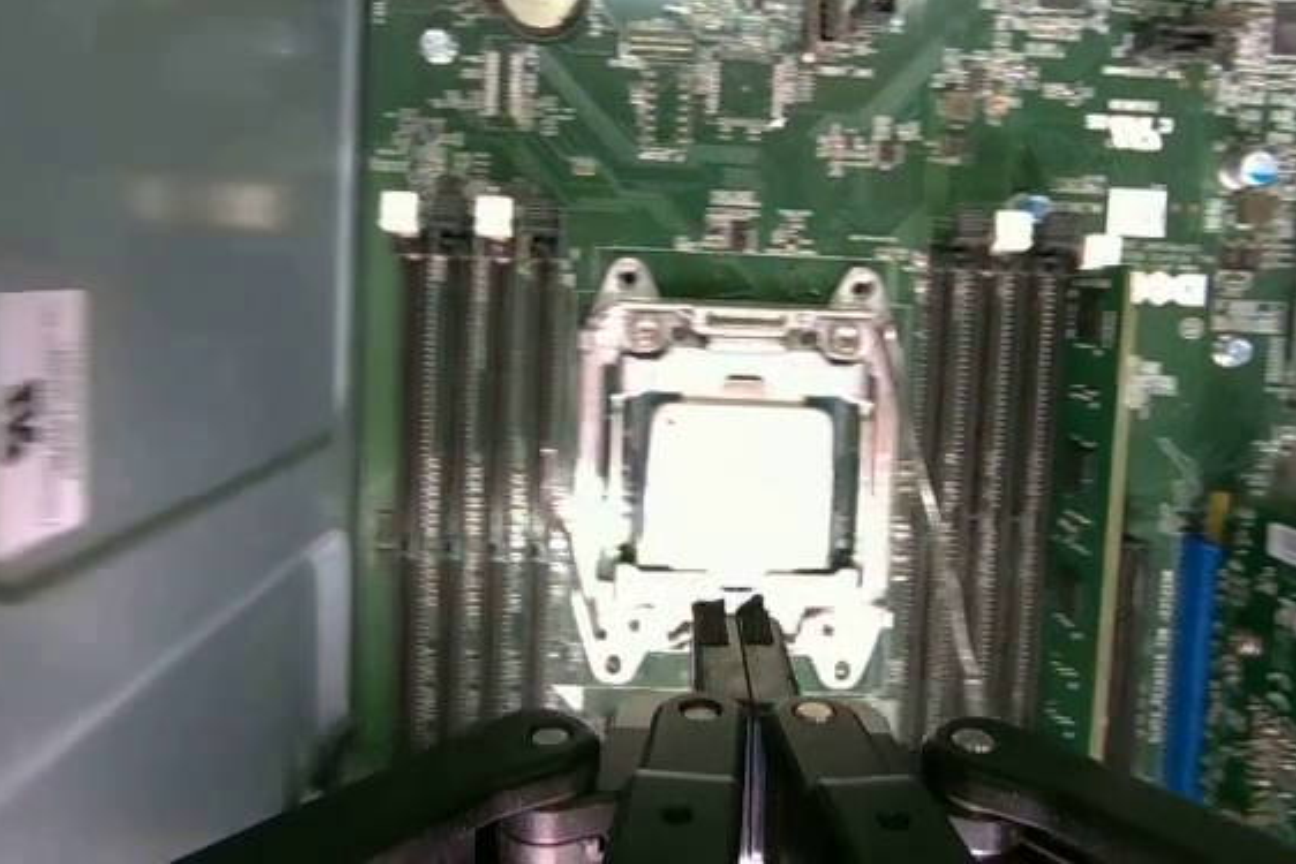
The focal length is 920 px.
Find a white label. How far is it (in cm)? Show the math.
Location: (38, 328)
Edges: (36, 293), (36, 544)
Size in the image = 544 − 293 = 251 px
Actual size ≈ 3.0 cm
Distance from the camera = focal length × actual size / size in the image = 920 × 3.0 / 251 = 11.0 cm
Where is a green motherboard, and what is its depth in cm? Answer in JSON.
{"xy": [900, 167], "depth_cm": 21.8}
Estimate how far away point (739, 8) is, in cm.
21.4
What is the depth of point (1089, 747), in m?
0.197
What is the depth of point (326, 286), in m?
0.200
